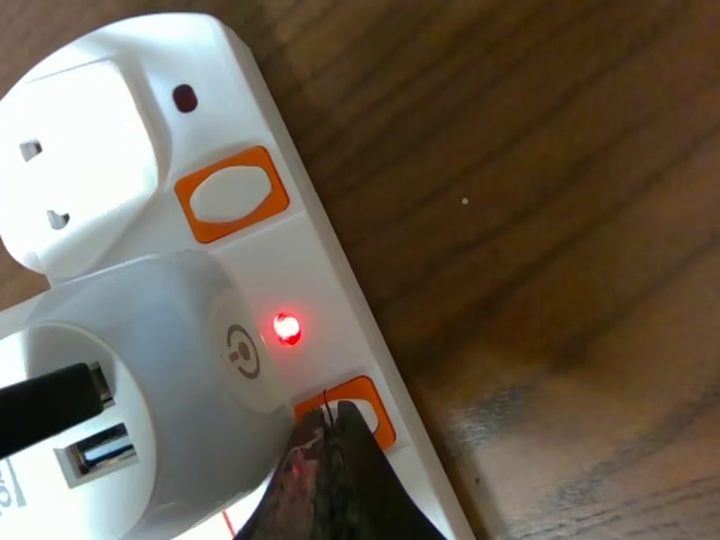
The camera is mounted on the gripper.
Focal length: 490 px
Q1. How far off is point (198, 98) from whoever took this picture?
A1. 0.105 m or so.

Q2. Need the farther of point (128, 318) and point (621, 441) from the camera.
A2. Looks like point (621, 441).

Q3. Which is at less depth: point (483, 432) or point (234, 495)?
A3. It's point (234, 495).

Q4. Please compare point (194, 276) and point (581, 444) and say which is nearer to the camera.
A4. That would be point (194, 276).

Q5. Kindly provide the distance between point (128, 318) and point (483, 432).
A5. Straight line: 0.086 m.

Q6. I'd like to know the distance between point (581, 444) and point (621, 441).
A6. 0.008 m or so.

